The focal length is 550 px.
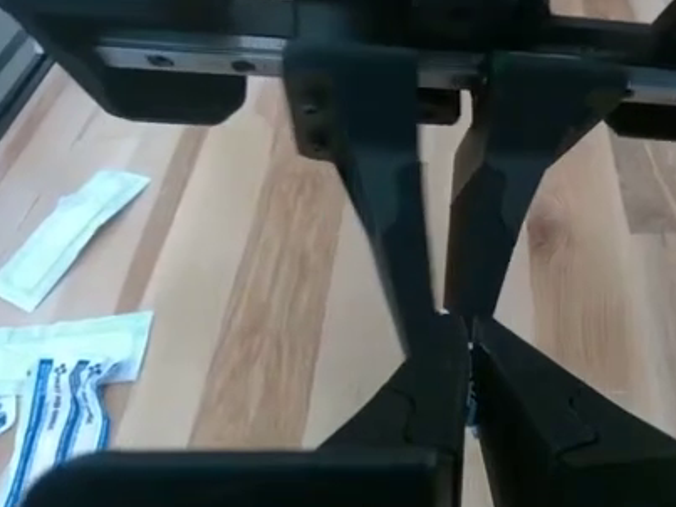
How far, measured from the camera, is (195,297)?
0.835 ft

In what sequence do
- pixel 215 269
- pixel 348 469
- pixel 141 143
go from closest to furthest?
1. pixel 348 469
2. pixel 215 269
3. pixel 141 143

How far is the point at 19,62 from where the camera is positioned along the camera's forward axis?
40.6cm

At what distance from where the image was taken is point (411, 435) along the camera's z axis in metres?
0.061

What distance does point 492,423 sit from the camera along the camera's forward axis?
0.084 m

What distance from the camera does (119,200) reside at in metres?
0.301

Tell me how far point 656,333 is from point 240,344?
16.6 cm

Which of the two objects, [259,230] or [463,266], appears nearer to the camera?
[463,266]

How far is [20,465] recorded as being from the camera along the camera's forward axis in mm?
227

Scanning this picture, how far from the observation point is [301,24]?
12.5 cm

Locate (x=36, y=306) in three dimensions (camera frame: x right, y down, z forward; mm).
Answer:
(-138, 24, 274)

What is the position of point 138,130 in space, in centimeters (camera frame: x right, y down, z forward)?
(-11.5, -7.2, 33.6)

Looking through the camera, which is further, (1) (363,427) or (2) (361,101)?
(2) (361,101)

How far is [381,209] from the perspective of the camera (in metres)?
0.126

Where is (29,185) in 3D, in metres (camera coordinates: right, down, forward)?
(-0.170, -0.038, 0.328)

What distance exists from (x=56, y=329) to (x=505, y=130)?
0.223 m

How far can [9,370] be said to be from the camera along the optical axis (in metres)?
0.254

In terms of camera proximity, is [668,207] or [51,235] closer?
[668,207]

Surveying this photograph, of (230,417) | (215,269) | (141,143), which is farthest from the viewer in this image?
(141,143)

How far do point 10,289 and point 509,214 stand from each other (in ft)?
0.821

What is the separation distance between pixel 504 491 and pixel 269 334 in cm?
16.3

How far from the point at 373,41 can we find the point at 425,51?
0.48 inches
